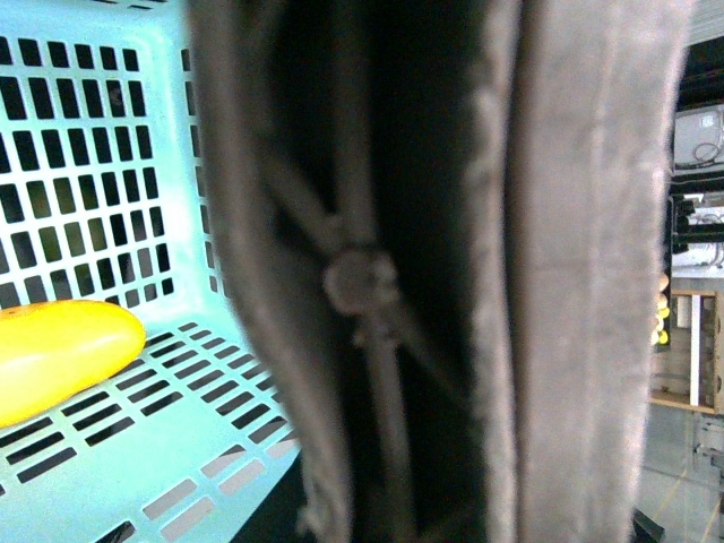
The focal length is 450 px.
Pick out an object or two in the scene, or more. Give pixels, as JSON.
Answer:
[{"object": "mango", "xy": [57, 352]}]

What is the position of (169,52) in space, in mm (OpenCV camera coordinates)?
(-119, -140, 277)

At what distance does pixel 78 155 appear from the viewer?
0.266 meters

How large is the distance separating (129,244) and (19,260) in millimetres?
62

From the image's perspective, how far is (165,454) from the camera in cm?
23.1

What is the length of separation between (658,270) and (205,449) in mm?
220

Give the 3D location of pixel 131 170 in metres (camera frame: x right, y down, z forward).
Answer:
(-0.147, -0.069, 0.287)

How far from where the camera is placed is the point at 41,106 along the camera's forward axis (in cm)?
24.4

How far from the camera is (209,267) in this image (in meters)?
0.331

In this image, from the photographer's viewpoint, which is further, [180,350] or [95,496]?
[180,350]

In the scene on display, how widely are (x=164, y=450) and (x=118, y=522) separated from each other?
0.133 ft

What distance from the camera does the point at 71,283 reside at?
0.281m

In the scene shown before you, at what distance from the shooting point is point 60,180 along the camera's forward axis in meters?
0.260

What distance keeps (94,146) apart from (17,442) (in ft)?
0.558

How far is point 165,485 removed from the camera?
0.703 feet

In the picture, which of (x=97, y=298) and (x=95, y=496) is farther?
(x=97, y=298)

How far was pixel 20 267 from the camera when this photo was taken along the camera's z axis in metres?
0.254
